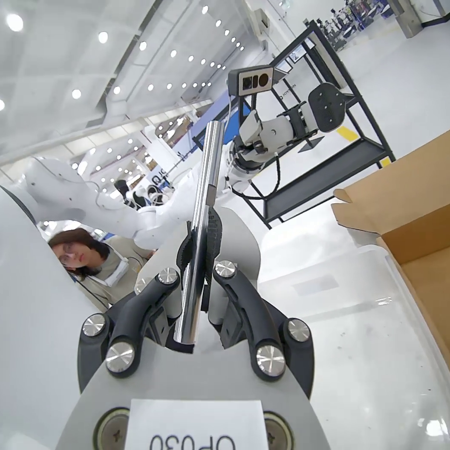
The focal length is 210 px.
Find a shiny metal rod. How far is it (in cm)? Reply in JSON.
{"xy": [194, 275], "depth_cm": 12.1}
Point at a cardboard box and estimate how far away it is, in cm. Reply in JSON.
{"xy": [425, 203], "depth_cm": 27.3}
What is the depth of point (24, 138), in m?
3.644
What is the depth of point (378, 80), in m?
2.490
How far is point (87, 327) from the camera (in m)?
0.072
